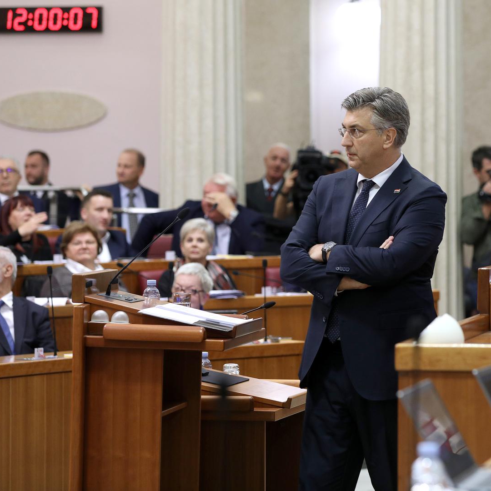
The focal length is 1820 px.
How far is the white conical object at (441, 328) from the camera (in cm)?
461.3
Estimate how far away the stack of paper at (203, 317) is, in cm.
557.8
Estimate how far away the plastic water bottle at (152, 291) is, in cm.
700.8
